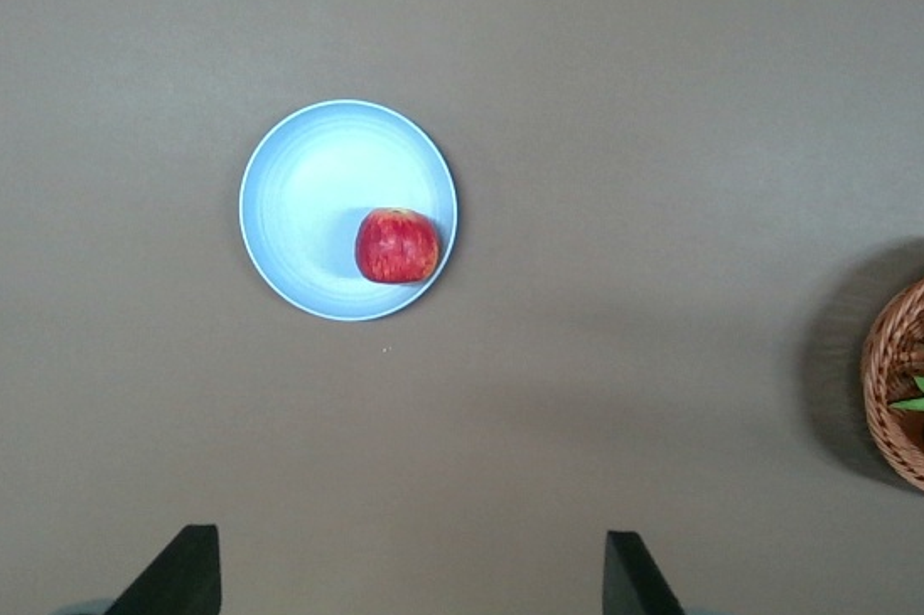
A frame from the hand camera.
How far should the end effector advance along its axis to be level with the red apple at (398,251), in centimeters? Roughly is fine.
Close to 40 cm.
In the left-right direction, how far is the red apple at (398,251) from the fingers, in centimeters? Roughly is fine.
I'd say 4 cm left.
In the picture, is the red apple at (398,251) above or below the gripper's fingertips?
The red apple at (398,251) appears above the gripper's fingertips in the picture.
